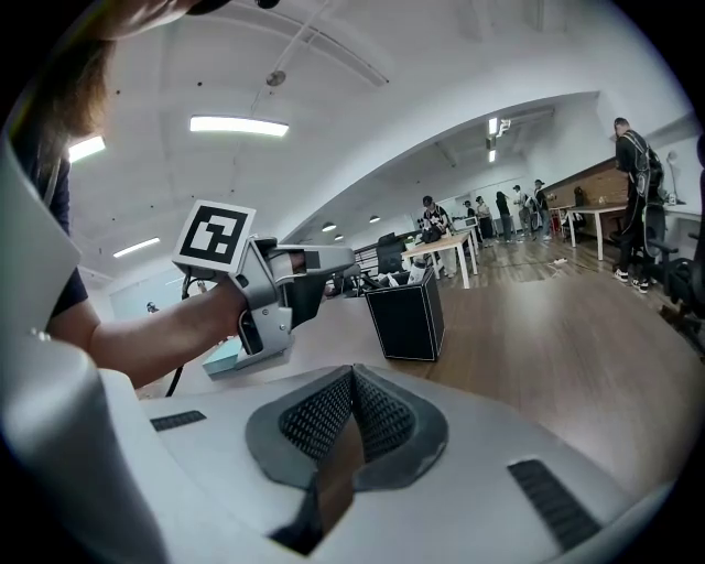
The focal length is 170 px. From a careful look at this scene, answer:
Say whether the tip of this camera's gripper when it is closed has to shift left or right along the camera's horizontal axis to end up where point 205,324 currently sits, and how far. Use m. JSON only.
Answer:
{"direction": "left", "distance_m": 0.135}

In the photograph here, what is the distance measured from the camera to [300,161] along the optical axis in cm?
325.2

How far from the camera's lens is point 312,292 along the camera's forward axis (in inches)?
8.36

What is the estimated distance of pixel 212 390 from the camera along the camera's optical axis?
275 millimetres

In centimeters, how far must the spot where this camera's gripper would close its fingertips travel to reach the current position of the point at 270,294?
8.9

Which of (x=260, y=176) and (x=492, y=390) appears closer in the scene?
(x=492, y=390)

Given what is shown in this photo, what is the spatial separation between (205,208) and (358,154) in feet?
10.02

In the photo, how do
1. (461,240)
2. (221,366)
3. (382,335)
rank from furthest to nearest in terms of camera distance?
1. (461,240)
2. (221,366)
3. (382,335)

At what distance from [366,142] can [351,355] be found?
3048 mm

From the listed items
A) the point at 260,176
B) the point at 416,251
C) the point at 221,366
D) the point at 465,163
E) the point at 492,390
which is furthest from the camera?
the point at 465,163

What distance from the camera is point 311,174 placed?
10.531ft

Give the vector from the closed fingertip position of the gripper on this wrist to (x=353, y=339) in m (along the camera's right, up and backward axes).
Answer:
(0.006, -0.073, -0.251)

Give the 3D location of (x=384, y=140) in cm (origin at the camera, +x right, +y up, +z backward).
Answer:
(46.9, 211.5, -201.0)

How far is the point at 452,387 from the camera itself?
15.9cm

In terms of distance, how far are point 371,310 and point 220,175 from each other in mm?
4567

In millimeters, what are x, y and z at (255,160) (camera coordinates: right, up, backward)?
(-2089, 2609, -2769)

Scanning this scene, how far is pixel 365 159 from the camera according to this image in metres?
2.32

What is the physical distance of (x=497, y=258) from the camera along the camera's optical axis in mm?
2753

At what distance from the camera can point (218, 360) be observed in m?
0.35

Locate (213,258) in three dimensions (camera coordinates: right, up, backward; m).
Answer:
(-0.119, 0.021, -0.117)

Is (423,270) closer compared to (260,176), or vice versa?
(423,270)

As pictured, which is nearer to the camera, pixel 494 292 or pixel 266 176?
pixel 494 292

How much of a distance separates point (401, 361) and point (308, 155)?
4.15m

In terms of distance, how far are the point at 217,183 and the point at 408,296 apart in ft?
15.89

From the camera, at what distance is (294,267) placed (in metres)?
0.17

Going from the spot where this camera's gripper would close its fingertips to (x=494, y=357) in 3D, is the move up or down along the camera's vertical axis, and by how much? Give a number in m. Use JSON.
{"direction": "down", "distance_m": 0.044}

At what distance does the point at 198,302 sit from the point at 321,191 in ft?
11.97
